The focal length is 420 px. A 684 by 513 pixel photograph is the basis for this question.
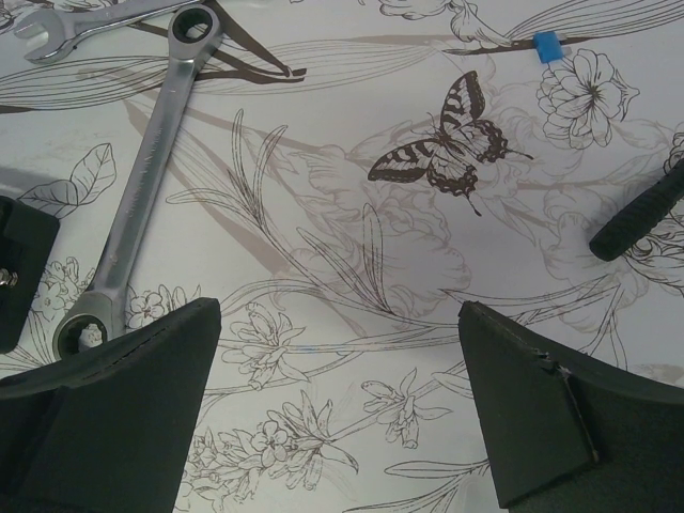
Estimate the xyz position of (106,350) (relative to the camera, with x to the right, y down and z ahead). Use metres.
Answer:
(-0.053, 0.020, 0.092)

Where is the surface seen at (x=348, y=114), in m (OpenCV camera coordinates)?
(0.002, -0.086, 0.251)

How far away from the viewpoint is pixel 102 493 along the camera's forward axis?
0.077m

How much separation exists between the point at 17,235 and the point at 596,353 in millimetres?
313

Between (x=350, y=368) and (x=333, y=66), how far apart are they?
0.181 metres

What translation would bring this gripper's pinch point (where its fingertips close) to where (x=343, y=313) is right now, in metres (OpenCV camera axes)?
(0.005, 0.012, 0.079)

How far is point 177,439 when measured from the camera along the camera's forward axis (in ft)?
0.365

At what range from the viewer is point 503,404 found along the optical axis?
4.40 inches

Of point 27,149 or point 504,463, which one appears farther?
point 27,149

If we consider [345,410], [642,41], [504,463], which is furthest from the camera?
[642,41]

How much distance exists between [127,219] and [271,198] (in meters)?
0.086

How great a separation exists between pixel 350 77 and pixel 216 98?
0.084 metres

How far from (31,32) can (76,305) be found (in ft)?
0.644

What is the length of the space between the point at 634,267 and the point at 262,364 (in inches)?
8.05

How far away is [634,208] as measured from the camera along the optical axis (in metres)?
0.213

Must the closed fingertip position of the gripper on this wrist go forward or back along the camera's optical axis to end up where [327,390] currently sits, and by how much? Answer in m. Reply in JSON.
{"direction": "forward", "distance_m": 0.072}

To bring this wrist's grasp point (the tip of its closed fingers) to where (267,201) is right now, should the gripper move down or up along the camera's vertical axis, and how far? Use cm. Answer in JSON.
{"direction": "up", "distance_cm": 5.1}

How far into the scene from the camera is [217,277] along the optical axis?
23.8 cm

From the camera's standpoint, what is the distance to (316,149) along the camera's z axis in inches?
9.78

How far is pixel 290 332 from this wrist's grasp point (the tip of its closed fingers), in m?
0.086

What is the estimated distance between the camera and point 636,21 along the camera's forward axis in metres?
0.248

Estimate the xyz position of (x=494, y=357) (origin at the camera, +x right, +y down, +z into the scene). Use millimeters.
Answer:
(42, 28, 119)

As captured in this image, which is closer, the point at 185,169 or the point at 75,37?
the point at 185,169

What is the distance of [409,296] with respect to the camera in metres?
0.227

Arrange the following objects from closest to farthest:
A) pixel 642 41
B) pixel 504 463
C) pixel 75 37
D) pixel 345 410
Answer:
pixel 504 463 → pixel 345 410 → pixel 642 41 → pixel 75 37

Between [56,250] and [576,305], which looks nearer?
[576,305]

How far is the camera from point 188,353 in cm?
11.7
